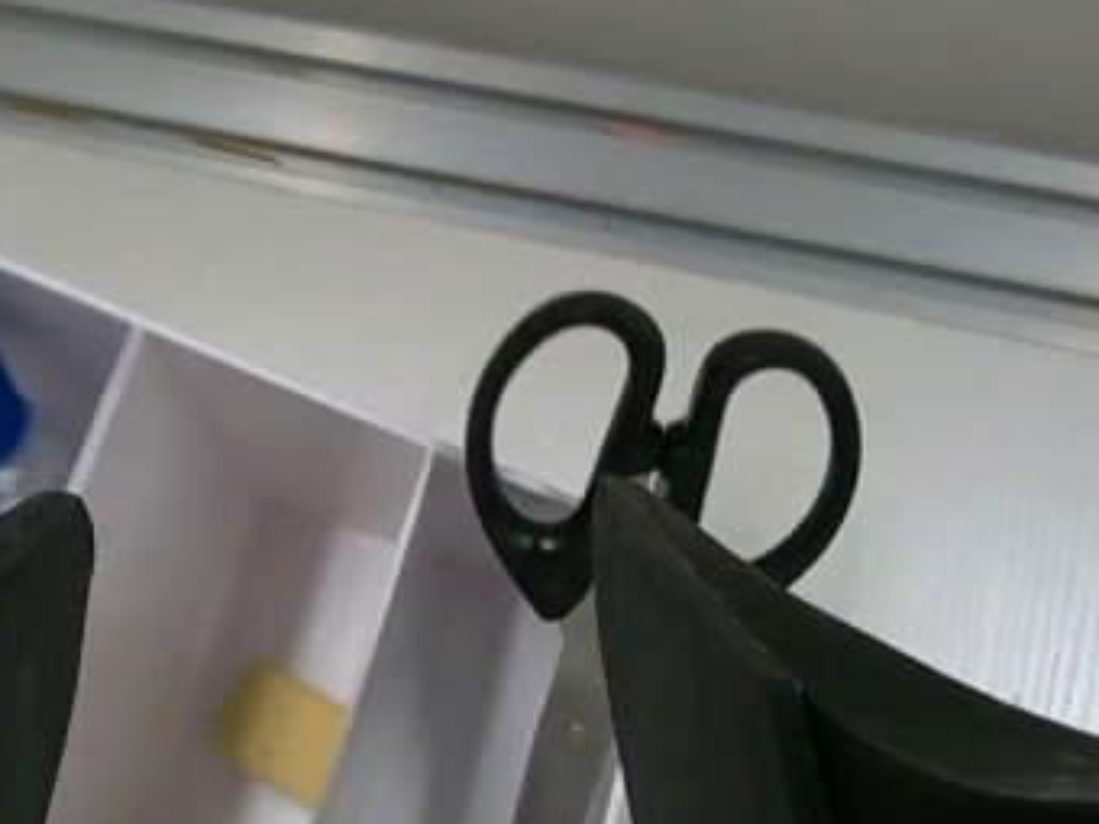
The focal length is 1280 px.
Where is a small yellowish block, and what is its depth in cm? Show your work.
Pixel: (286, 725)
Edge pixels: (258, 780), (308, 686)
Apparent span = √((308 − 258)² + (780 − 686)²) = 106 px
Actual span ≈ 2.3 cm
Depth = focal length × actual span ÷ apparent span = 1280 × 2.3 ÷ 106 = 27.8 cm
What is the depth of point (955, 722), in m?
0.079
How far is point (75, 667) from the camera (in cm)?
14.3
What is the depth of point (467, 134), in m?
0.366
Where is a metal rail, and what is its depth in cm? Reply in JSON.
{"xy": [638, 182], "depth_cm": 35.6}
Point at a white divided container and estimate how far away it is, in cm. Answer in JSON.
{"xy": [114, 389], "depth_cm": 20.8}
